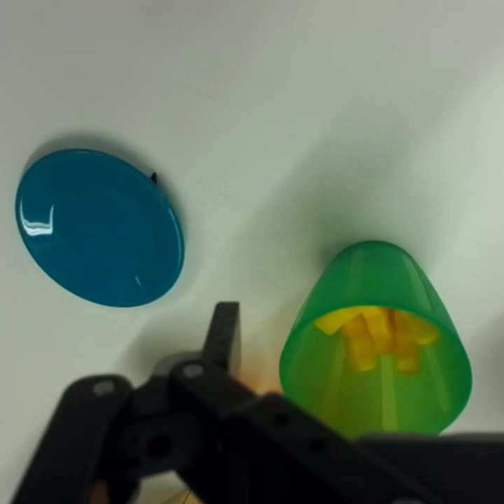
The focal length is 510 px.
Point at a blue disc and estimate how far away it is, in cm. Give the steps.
Location: (101, 228)
Edge pixels: (18, 187), (182, 269)
Apparent size = sqrt((182 - 18)**2 + (269 - 187)**2) = 183 px
Physical size ~ 9.7 cm
Distance = focal length * physical size / apparent size = 510 * 9.7 / 183 = 27.0 cm
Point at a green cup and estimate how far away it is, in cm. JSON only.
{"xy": [376, 277], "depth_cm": 21.3}
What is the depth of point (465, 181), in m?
0.243
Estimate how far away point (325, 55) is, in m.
0.225
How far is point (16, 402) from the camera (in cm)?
37.7
